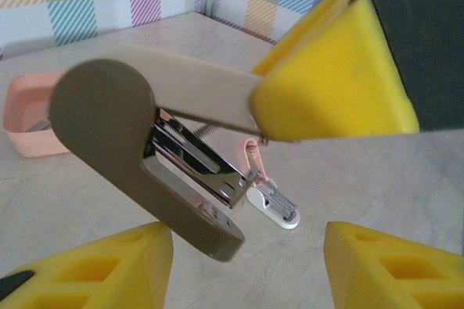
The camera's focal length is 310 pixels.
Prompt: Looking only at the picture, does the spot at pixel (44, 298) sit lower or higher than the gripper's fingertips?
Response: Lower.

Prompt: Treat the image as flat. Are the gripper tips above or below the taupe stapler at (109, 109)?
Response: Below.

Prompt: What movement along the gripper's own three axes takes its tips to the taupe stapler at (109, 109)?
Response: Left by 3.5 cm, up by 4.2 cm, forward by 0.2 cm.

